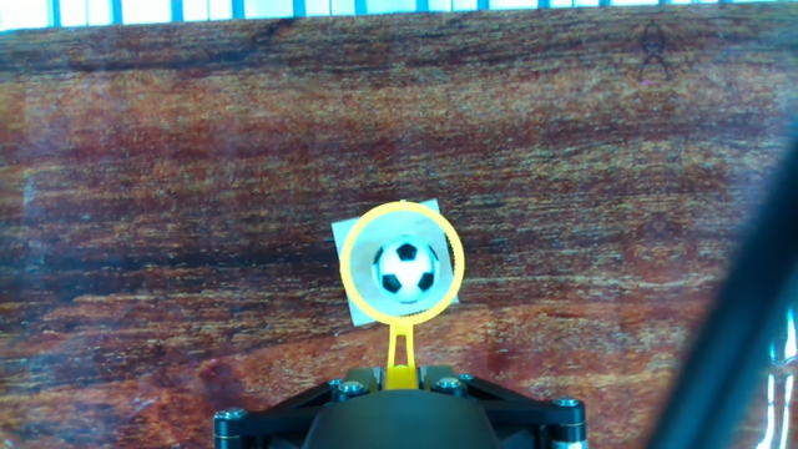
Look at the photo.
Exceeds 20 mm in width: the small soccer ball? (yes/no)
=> yes
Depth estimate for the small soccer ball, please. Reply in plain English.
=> About 278 mm.
